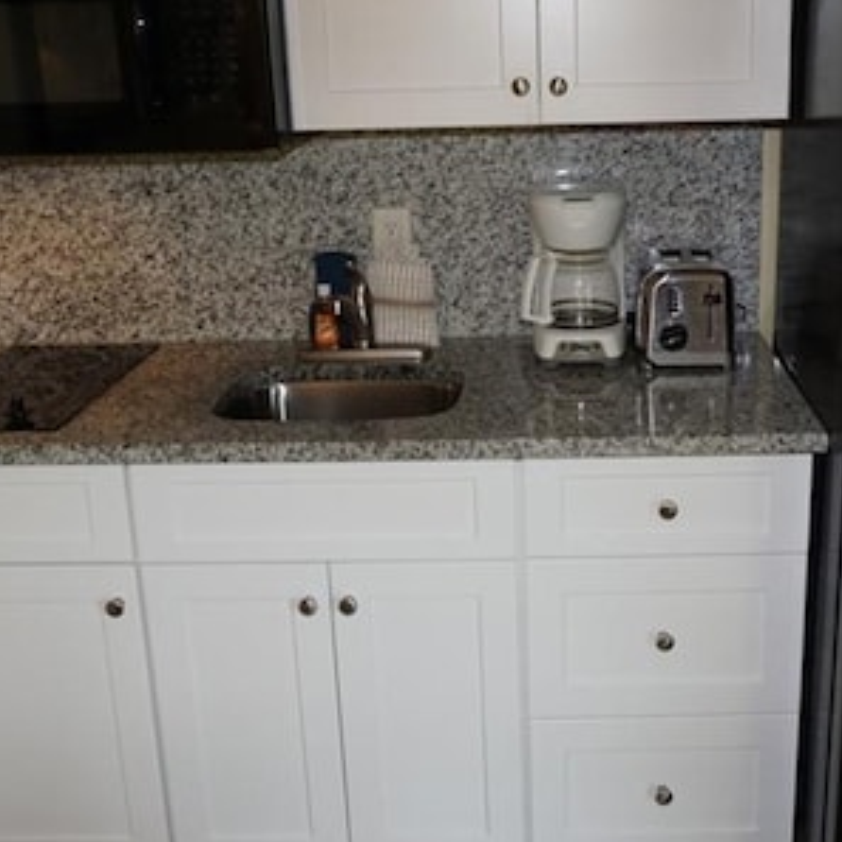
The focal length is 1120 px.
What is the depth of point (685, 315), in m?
2.068
